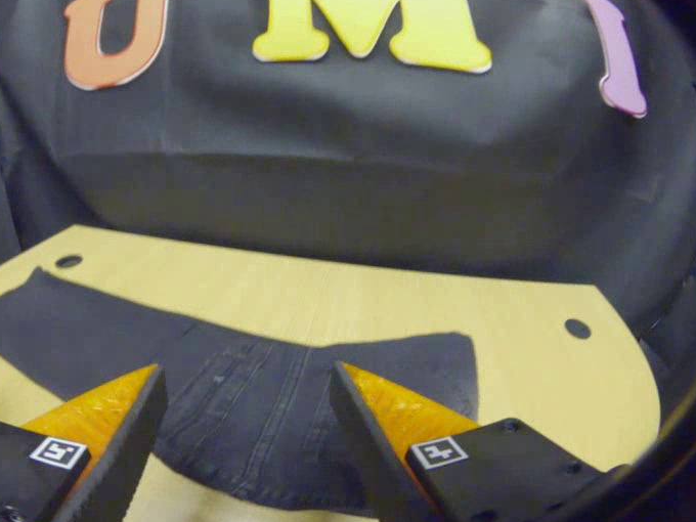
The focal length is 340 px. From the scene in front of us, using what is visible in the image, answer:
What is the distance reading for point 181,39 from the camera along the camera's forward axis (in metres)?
0.353

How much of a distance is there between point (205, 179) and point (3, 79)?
0.541 m

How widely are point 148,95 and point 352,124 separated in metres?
0.338

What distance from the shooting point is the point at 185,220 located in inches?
20.55

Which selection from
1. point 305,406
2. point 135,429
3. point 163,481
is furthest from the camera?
point 305,406

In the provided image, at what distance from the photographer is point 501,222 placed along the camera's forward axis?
0.512 m

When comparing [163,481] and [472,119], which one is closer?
[163,481]

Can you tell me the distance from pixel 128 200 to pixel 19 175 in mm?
280

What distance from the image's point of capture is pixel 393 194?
0.492 m

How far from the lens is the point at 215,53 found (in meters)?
0.376

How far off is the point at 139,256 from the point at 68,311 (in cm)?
19.5

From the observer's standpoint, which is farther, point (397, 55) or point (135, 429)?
point (397, 55)

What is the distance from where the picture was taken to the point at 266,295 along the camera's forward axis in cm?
43.9

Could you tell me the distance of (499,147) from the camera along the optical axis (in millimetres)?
438

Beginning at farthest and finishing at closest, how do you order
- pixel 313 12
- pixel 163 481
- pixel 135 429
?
1. pixel 313 12
2. pixel 163 481
3. pixel 135 429

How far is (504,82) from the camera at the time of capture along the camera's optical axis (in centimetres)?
38.6

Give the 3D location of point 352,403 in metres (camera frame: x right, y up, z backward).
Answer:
(0.005, -0.064, -0.120)

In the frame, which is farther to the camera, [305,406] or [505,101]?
[505,101]

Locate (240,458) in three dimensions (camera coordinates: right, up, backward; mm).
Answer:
(-70, -180, -206)

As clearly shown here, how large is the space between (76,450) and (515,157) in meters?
0.572

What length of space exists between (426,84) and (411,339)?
385mm

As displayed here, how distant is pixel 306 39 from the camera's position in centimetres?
37.2

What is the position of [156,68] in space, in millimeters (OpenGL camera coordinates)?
(-284, 358, -371)
